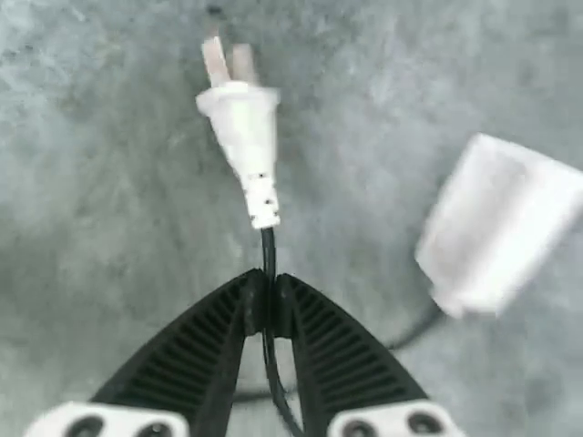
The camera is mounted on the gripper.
Question: I'm wondering how far the white two-prong plastic plug at pixel (239,127) is from point (96,157).
Options: 25 millimeters | 52 millimeters | 106 millimeters
Answer: 52 millimeters

Question: Estimate depth: the white two-prong plastic plug at pixel (239,127).
Options: 76 millimeters | 157 millimeters | 109 millimeters
Answer: 109 millimeters

Question: how far is it point (175,269) to point (188,125)
Options: 26 millimeters | 102 millimeters | 51 millimeters | 13 millimeters
Answer: 51 millimeters

Question: Does the gap between the lens and point (188,125) exceed 70 millimeters?
Options: Yes | No
Answer: Yes

Question: Between point (564,228) and point (204,138), what's the distance?
Options: 224 millimeters | 126 millimeters | 398 millimeters
Answer: 126 millimeters

Question: How far does point (86,85) lie from the point of view of this shot?
Options: 121 millimeters | 63 millimeters
Answer: 121 millimeters

Question: how far away is point (86,85) from point (490,153)
Options: 124 millimeters | 257 millimeters
Answer: 124 millimeters

